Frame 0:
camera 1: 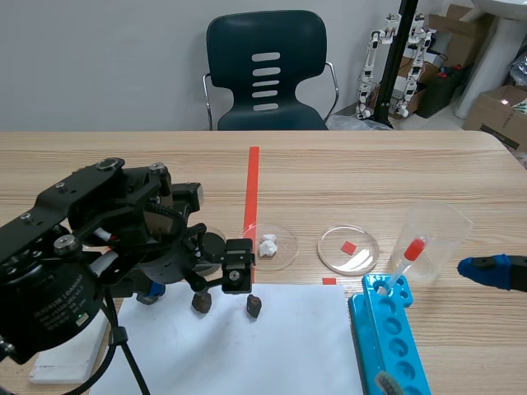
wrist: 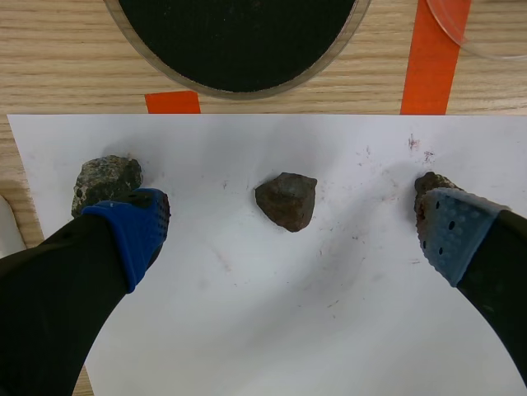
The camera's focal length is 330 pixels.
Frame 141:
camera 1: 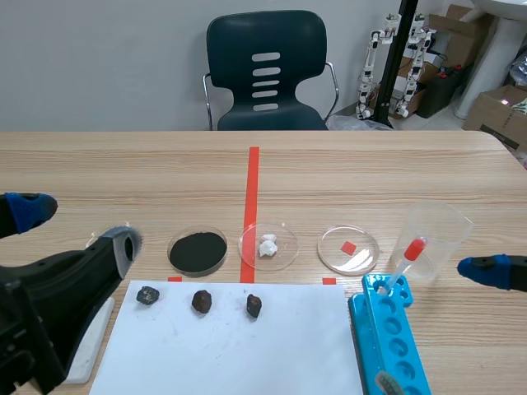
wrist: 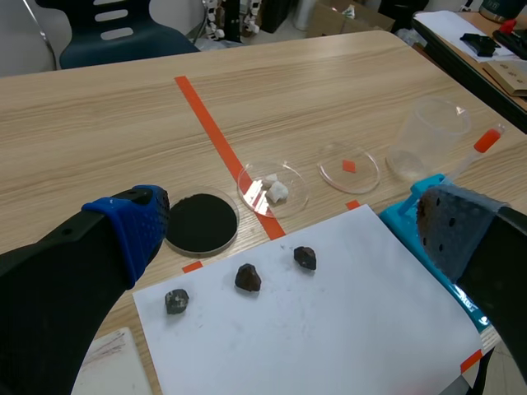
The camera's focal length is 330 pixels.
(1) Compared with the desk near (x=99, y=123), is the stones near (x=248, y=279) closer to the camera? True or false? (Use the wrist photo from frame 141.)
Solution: True
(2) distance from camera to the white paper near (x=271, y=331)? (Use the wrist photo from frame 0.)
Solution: About 17.9 cm.
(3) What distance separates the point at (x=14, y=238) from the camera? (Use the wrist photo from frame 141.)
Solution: 32.2 cm from the camera.
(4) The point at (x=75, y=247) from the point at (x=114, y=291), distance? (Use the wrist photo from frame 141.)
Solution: roughly 2.2 cm
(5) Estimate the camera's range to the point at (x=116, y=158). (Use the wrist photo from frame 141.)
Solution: About 40.5 cm.
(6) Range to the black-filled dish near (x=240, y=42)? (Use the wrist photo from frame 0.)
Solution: Maybe 11.6 cm.
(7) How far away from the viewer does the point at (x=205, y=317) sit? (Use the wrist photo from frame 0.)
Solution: About 17.1 cm.
